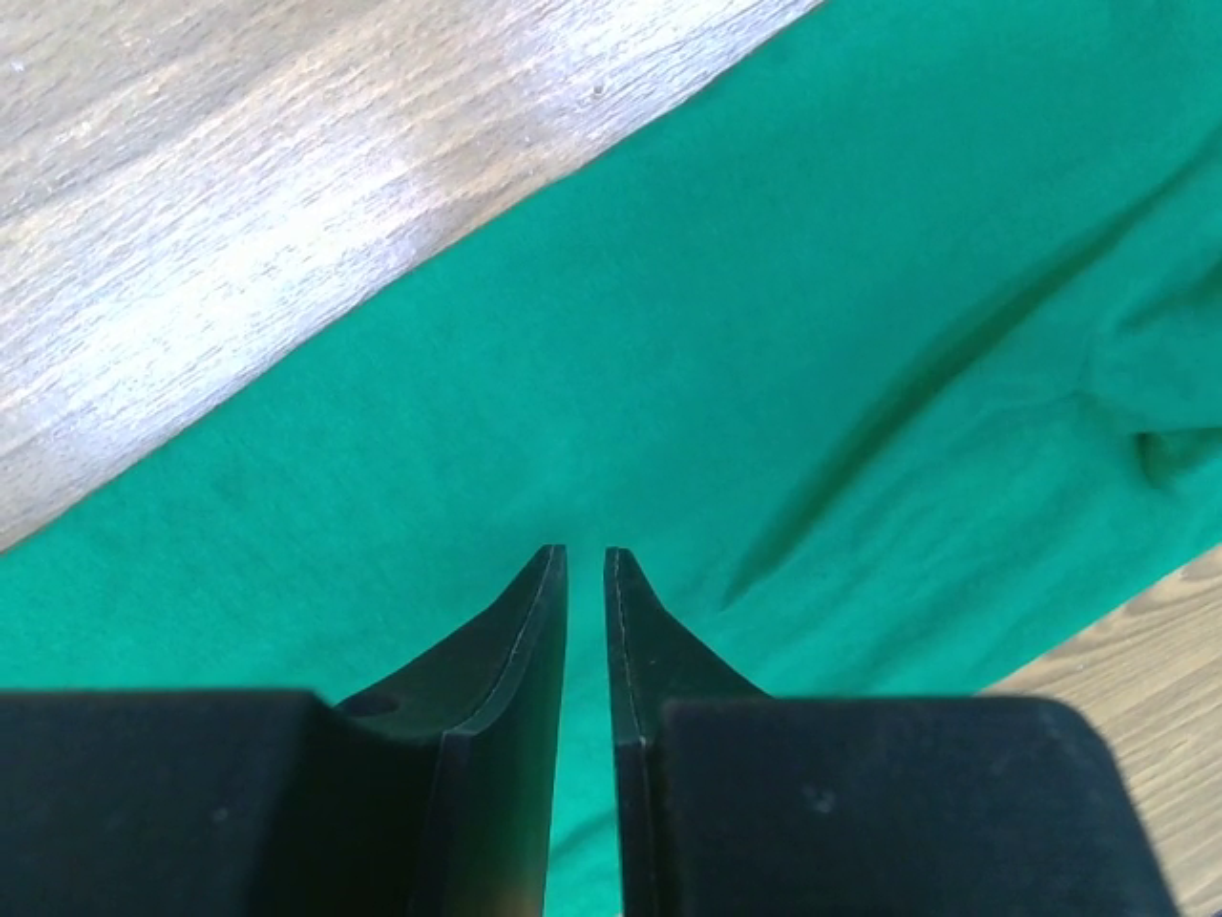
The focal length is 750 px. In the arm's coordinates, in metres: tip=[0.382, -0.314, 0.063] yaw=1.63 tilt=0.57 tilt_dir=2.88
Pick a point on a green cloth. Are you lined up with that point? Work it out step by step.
Green cloth: pixel (860, 344)
Where the gripper would land: (558, 490)
Gap right in the picture ≈ 0.076 m
Gap up in the picture ≈ 0.035 m
Picture right, in the arm's axes = (cos(yaw), sin(yaw)) = (cos(1.63), sin(1.63)) = (-0.059, 0.998)
Picture up, in the arm's axes = (-sin(yaw), cos(yaw)) = (-0.998, -0.059)
Move = gap right × picture right + gap up × picture up = 0.076 × (-0.059, 0.998) + 0.035 × (-0.998, -0.059) = (-0.039, 0.074) m
New position = tip + move = (0.382, -0.314) + (-0.039, 0.074) = (0.343, -0.240) m
Length of the move = √((-0.039)² + 0.074²) = 0.084 m
Lined up (within 0.02 m)? 0.084 ≥ 0.02, so no
